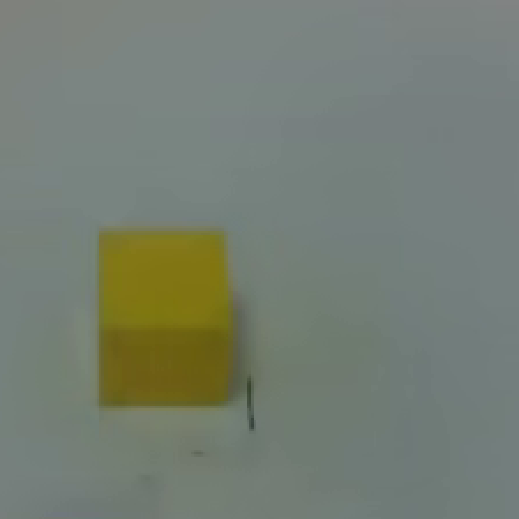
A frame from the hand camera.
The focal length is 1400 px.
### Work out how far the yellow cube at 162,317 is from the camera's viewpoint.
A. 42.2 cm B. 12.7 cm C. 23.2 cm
A

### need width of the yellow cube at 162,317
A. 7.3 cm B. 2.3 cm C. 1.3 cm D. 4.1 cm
D

